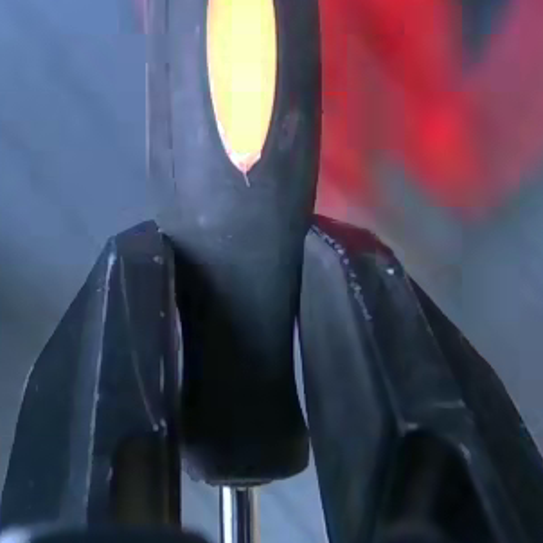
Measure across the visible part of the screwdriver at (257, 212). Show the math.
True size ≈ 2.0 cm
Edge pixels: (159, 214), (312, 212)
Size in the image = √((312 − 159)² + (214 − 212)²) = 153 px
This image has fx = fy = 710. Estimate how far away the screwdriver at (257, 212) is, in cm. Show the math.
Distance = focal length × true size ÷ size in the image = 710 × 2.0 ÷ 153 = 9.3 cm
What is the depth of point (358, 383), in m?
0.071
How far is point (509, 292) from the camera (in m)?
0.234
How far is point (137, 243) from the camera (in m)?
0.088
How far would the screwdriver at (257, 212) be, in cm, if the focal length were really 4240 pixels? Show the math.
Distance = focal length × true size ÷ size in the image = 4240 × 2.0 ÷ 153 = 55.4 cm
